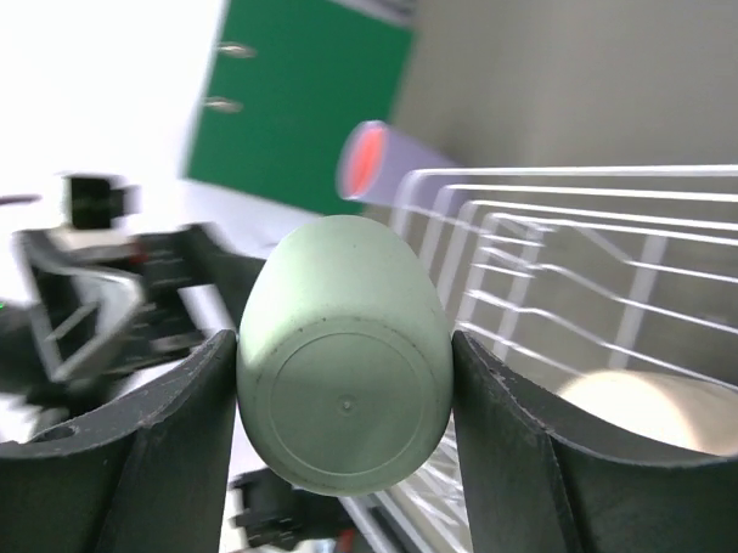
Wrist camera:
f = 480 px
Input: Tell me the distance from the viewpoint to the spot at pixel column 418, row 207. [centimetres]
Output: 53.2
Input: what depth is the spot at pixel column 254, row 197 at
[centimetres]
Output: 73.0
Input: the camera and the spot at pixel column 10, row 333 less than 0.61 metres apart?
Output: Yes.
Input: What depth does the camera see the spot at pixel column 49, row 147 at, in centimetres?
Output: 68.0
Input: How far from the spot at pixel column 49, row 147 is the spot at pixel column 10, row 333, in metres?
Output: 0.473
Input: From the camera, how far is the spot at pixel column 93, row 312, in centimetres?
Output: 25.7
